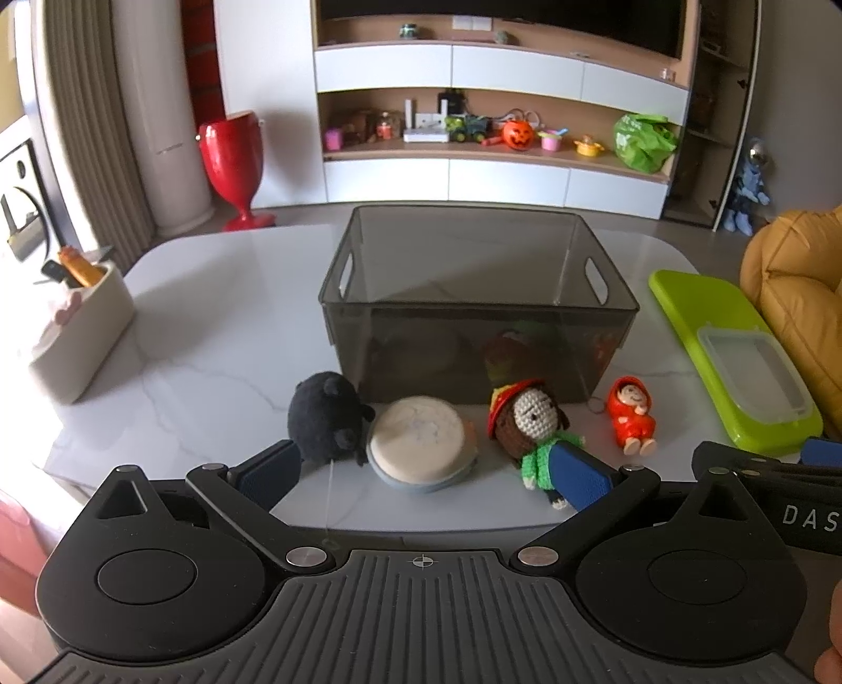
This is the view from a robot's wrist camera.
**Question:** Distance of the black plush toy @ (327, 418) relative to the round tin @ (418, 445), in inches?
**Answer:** 3.5in

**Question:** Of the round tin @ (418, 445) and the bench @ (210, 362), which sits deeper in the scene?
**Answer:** the bench

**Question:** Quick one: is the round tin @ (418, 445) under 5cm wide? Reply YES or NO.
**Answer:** NO

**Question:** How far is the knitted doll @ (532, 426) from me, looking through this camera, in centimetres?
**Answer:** 34.9cm

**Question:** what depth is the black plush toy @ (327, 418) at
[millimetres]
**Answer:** 351mm

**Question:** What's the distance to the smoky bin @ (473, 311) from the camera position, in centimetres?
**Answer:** 34.7cm

